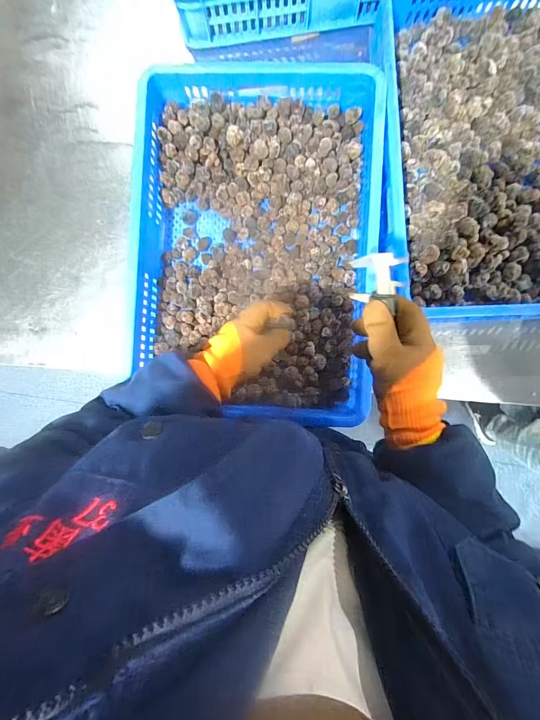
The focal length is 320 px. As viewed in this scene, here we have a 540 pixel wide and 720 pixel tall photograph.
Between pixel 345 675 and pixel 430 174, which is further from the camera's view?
pixel 430 174

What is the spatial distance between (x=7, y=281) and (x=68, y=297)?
134mm

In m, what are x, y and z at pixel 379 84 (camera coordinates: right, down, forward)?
(0.175, -0.439, 0.518)

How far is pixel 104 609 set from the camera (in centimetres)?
11.9

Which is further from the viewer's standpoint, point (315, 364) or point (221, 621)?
point (315, 364)

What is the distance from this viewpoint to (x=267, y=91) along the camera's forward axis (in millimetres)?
575

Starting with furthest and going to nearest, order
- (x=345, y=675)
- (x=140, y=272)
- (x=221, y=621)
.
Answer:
(x=140, y=272)
(x=345, y=675)
(x=221, y=621)

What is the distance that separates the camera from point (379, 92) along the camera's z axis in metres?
0.52

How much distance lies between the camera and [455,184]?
57.5 cm

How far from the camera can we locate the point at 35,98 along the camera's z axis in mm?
656

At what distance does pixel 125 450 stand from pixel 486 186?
0.70 metres

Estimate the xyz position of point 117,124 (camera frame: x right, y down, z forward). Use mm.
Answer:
(-304, -470, 649)

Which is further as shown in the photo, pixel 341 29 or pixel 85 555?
pixel 341 29

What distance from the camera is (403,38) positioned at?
1.982 feet

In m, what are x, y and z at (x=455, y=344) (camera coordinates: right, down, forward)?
(0.350, -0.030, 0.614)

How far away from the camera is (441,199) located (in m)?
0.58

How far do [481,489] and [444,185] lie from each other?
53.2 centimetres

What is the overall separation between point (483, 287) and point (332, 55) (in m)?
0.54

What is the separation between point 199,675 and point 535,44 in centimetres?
94.4

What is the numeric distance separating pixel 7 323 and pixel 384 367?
0.73m

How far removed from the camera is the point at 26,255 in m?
0.65

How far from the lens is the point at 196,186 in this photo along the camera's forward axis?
600 millimetres

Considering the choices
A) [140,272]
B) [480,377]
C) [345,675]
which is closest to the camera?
[345,675]
